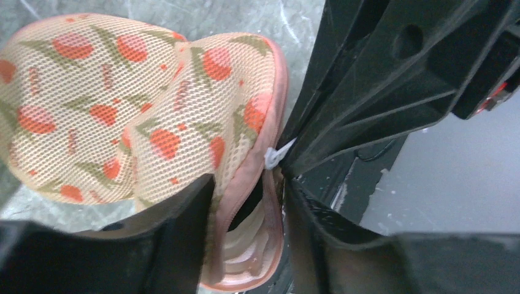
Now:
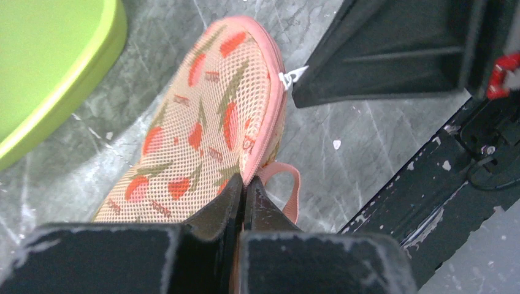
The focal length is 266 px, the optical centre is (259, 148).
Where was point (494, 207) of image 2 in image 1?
[381, 171]
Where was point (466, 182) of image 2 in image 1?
[357, 157]
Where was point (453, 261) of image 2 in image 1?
[363, 223]
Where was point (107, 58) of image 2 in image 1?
out of view
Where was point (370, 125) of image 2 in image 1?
hidden
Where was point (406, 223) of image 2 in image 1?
[320, 204]
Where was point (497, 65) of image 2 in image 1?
moved
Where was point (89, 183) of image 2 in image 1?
out of view
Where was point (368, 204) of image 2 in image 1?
hidden
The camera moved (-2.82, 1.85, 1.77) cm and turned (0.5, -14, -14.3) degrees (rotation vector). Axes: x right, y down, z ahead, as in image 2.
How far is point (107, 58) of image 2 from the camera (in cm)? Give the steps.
In image 1: out of view, so can't triangulate
Depth ≈ 23.1 cm
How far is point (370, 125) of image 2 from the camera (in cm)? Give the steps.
In image 1: hidden, so can't triangulate
Depth ≈ 29.0 cm
